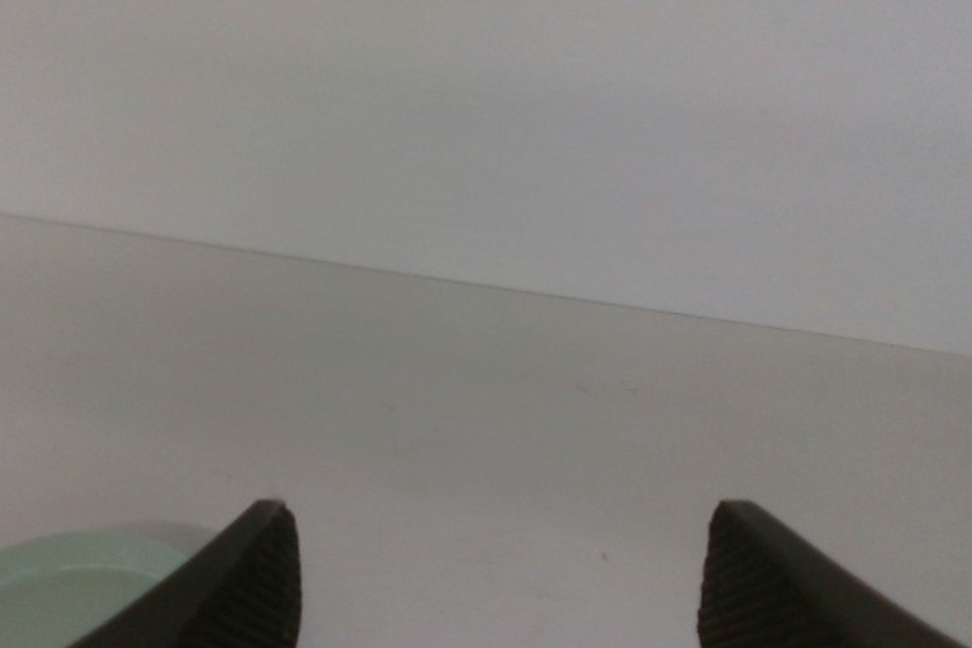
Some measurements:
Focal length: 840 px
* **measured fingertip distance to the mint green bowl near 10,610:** 41.8 cm
